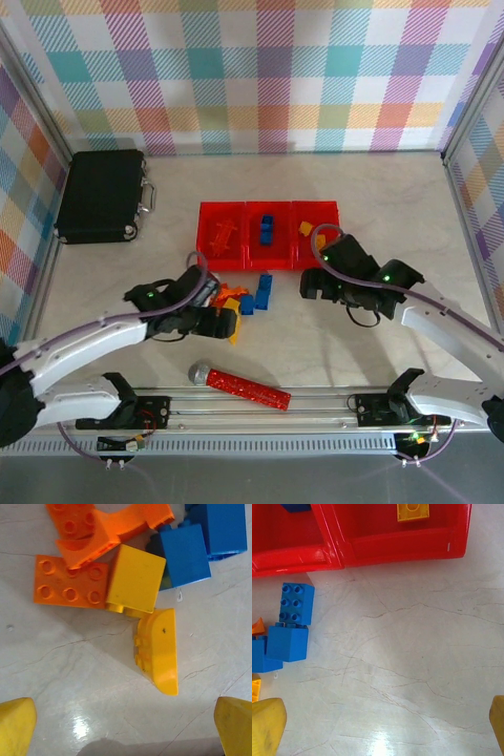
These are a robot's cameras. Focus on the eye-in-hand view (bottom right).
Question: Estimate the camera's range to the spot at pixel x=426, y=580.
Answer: Looks like 22.6 cm.

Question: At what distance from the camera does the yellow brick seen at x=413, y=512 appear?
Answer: Estimated at 20.6 cm.

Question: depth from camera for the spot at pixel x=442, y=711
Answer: That's 21.9 cm.

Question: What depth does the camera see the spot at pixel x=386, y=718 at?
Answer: I'd say 23.4 cm.

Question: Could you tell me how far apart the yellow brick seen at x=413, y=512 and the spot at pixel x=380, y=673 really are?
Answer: My estimate is 17.5 cm.

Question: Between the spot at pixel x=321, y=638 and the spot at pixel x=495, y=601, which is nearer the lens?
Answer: The spot at pixel x=495, y=601, it seems.

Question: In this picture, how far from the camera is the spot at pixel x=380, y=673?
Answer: Its depth is about 23.6 cm.

